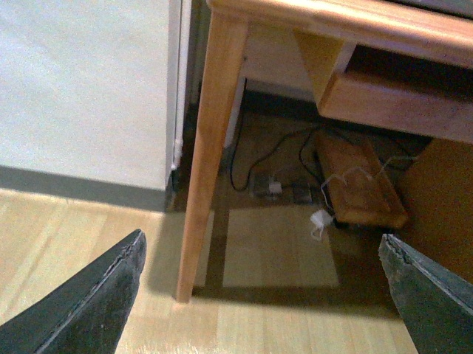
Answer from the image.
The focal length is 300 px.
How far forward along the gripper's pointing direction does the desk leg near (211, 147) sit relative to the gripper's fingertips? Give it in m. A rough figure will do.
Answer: 0.30 m more.
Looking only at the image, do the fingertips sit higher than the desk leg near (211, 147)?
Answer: No.
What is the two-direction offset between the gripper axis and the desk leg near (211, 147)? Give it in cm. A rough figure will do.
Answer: Move the gripper 4 cm left and 9 cm down.
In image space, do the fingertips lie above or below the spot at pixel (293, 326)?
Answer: In the picture, the fingertips are above the spot at pixel (293, 326).
